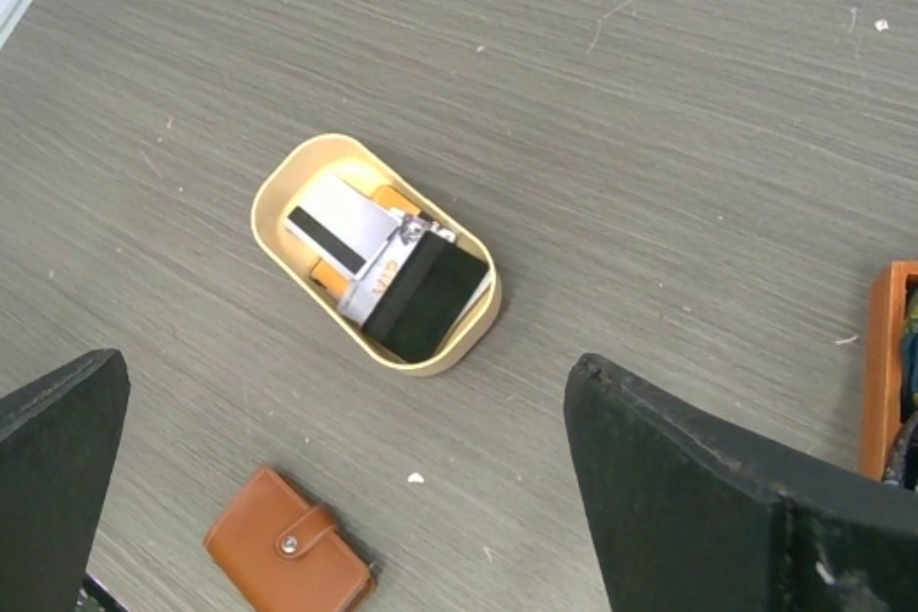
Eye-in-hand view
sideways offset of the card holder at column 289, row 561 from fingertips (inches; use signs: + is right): -1.5
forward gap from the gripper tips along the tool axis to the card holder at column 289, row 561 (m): 0.091
